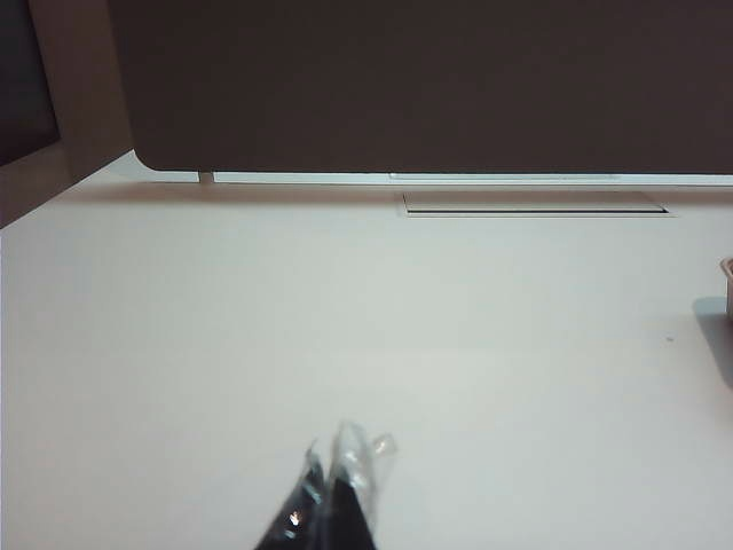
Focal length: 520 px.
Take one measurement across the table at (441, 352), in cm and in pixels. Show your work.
True size ~ 56.5 cm
Opposite edges: (8, 352), (709, 352)
Apparent size = 709 - 8 = 701 px
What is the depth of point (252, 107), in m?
0.77
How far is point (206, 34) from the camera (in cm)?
71.7
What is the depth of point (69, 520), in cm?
27.9
